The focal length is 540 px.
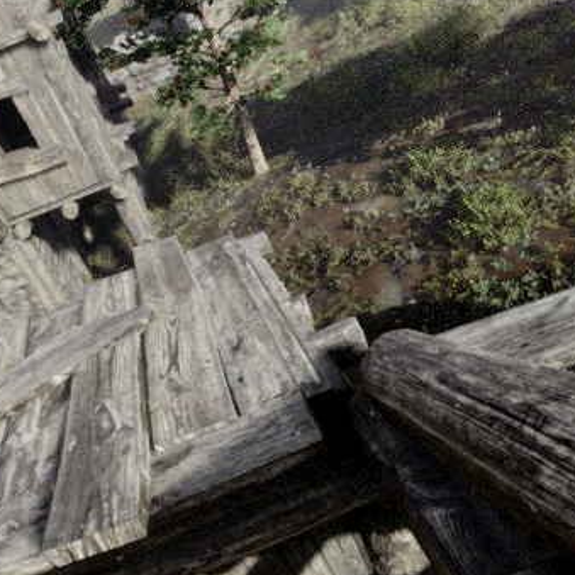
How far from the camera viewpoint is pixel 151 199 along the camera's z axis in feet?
50.6

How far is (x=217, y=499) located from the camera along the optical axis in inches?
103

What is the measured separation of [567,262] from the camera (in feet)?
27.1

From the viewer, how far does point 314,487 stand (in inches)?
113

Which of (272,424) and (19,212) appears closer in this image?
(272,424)

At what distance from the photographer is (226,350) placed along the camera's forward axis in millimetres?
3407

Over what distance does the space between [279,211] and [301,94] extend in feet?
19.6

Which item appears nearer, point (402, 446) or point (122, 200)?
point (402, 446)

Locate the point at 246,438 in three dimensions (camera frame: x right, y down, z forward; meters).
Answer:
(-0.22, 0.77, 2.70)

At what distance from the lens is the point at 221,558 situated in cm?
283

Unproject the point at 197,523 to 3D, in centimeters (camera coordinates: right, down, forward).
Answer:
(-47, 123, 268)

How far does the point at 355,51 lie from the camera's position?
16577 millimetres

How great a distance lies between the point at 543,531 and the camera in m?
1.42

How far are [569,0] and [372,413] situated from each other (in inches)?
543

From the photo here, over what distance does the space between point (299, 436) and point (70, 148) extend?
8.60 m

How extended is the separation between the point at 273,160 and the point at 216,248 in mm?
9646

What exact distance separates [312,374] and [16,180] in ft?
28.1

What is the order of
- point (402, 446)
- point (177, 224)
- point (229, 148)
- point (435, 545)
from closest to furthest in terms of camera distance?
point (435, 545)
point (402, 446)
point (177, 224)
point (229, 148)

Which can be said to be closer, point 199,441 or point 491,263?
point 199,441

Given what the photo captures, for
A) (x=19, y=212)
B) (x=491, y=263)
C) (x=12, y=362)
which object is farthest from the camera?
(x=19, y=212)

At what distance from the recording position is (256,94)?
12287 millimetres

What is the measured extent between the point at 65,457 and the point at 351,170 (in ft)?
33.2

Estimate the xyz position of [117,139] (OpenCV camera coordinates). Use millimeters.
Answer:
(-3703, -3153, 11626)
